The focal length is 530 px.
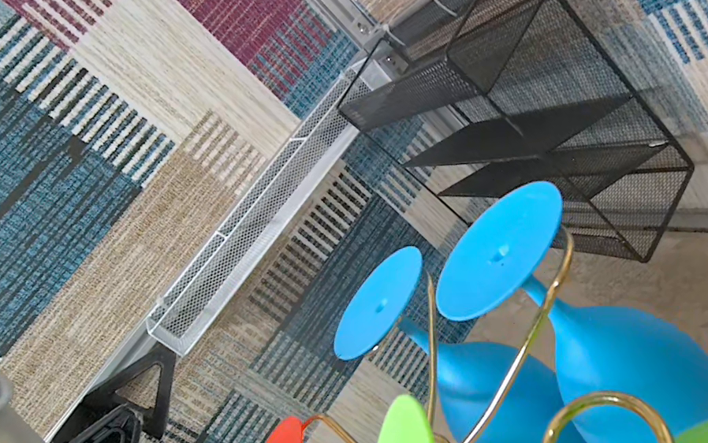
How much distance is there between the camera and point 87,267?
76.0 cm

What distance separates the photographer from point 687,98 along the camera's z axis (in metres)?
0.519

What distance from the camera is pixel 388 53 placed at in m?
0.774

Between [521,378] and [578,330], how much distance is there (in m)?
0.085

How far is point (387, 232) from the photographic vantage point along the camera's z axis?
0.888m

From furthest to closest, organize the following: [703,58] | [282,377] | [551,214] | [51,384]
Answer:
[282,377], [51,384], [703,58], [551,214]

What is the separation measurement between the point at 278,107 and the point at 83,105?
24.3 centimetres

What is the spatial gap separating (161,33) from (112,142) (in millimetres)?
150

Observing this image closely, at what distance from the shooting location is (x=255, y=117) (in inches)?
32.43

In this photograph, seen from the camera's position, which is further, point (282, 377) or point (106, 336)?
point (282, 377)

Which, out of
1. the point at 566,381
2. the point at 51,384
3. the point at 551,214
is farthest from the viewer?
the point at 51,384

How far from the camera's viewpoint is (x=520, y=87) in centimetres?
70.5

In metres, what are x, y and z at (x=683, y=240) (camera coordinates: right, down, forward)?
(0.405, 0.021, 0.596)

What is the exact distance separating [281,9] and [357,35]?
11.3 cm

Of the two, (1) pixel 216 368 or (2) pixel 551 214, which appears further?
(1) pixel 216 368

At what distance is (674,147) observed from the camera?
533 millimetres

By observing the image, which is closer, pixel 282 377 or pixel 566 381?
pixel 566 381

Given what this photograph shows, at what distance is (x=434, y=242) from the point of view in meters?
0.912

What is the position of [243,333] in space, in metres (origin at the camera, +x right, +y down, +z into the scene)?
(-0.157, 0.160, 0.823)

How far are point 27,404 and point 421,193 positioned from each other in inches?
24.00

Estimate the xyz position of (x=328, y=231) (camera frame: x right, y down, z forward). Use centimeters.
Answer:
(-3.3, 1.8, 85.9)

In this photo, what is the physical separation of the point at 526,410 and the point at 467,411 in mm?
36

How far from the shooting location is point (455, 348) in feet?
1.087
